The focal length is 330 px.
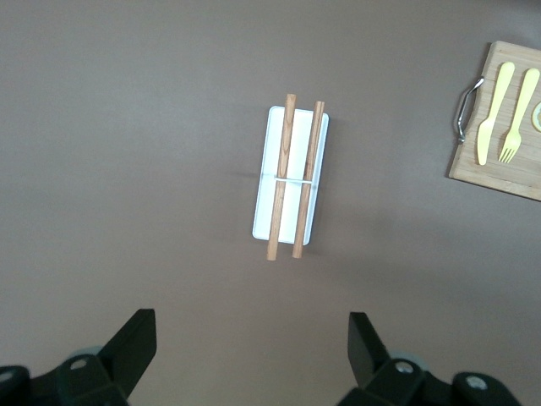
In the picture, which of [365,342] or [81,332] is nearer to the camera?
[365,342]

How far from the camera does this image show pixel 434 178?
0.592 m

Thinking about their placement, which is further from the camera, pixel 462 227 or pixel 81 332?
pixel 81 332

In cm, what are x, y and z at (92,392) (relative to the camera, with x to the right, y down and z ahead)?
(-4.8, 4.9, 8.5)

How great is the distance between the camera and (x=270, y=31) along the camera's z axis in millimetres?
568

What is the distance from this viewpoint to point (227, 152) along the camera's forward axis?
1.956 feet

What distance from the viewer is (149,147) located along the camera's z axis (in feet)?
1.963

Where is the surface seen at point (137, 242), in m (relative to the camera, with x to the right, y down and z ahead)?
(-0.258, 0.068, 0.621)

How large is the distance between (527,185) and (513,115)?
12.8cm

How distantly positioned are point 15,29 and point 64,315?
21.04 inches

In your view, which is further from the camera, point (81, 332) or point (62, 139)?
point (81, 332)

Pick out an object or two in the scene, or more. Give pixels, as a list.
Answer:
- white tray (290, 182)

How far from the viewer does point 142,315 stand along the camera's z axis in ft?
0.460

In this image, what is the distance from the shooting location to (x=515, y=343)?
625 millimetres

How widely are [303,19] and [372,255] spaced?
17.21 inches

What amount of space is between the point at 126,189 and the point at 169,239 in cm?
12.4

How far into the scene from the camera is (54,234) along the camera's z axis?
2.044 feet

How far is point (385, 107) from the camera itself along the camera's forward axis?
0.579 meters
